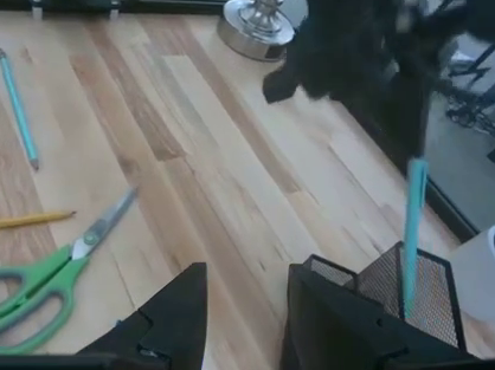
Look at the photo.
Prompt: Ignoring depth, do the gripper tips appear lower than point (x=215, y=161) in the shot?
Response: Yes.

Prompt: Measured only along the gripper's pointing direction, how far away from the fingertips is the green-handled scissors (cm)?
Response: Roughly 18.0 centimetres.

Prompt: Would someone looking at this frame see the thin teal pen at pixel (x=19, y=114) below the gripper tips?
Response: No.

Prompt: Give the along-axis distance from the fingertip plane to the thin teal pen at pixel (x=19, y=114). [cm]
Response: Roughly 32.0 centimetres.

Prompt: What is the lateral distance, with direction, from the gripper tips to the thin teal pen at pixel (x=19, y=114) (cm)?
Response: 21.6 centimetres to the left.

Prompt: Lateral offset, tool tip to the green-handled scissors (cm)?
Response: 14.7 centimetres to the left.

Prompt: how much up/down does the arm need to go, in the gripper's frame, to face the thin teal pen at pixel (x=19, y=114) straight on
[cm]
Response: 1.0 centimetres up.

